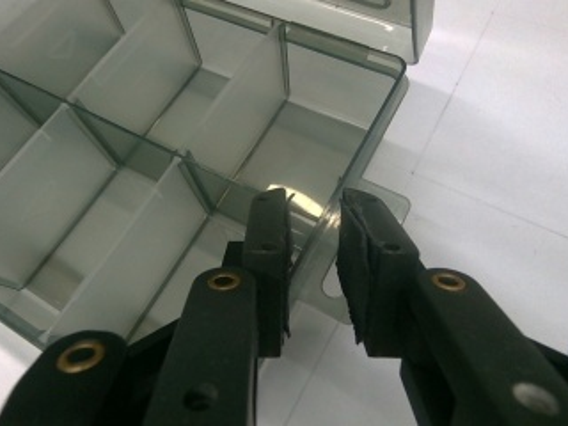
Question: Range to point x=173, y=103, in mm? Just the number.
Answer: 177

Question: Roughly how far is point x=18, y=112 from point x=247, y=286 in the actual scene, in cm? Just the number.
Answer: 15.6

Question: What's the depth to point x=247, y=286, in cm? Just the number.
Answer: 7.0

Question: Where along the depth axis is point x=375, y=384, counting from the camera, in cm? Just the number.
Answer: 12.7

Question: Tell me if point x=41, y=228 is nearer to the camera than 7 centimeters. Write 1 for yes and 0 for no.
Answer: 0

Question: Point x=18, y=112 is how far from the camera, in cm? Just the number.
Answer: 16.6

